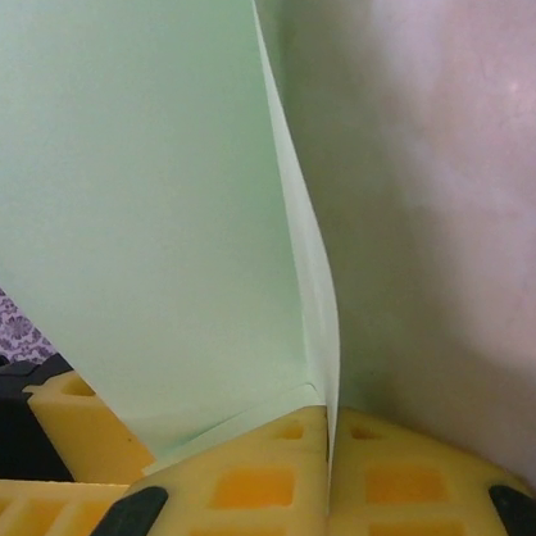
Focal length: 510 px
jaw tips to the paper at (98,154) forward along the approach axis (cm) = 1.3
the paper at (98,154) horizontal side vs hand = left
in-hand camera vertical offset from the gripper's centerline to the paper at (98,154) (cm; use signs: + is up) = 4.9
